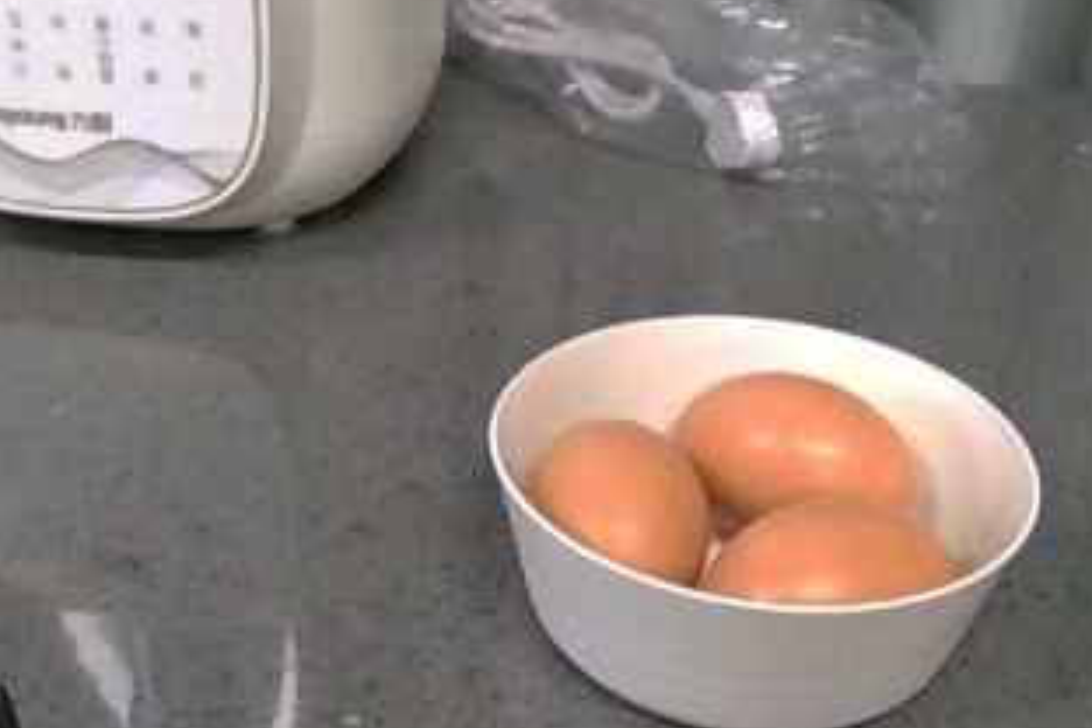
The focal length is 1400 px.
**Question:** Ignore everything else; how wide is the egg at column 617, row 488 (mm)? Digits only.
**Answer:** 40

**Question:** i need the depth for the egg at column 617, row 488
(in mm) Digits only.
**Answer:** 298

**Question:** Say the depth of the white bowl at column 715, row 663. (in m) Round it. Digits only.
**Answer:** 0.27

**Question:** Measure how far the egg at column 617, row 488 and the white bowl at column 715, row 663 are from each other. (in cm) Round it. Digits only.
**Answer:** 4

